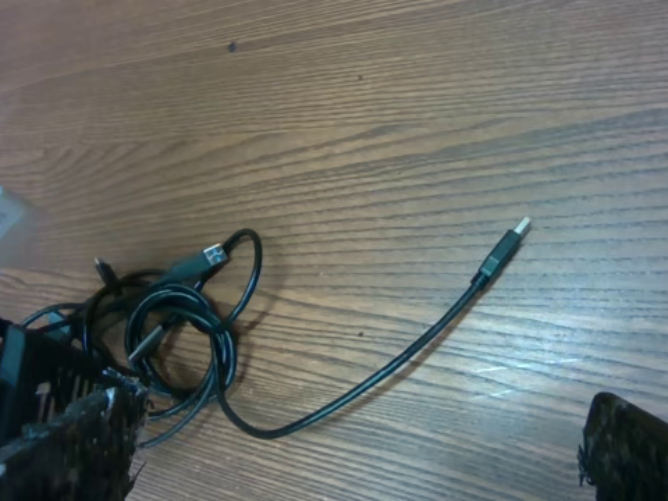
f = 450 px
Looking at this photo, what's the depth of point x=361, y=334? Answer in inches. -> approximately 11 inches
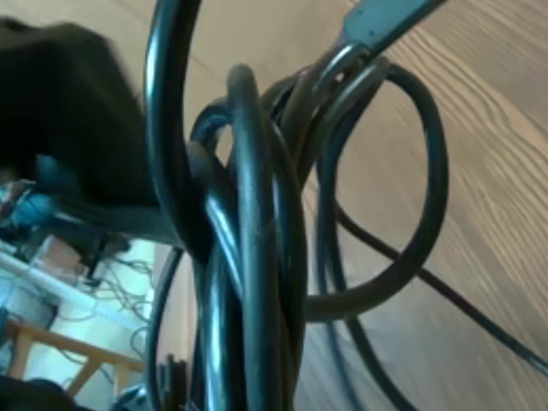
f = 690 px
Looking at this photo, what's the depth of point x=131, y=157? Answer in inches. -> approximately 8 inches
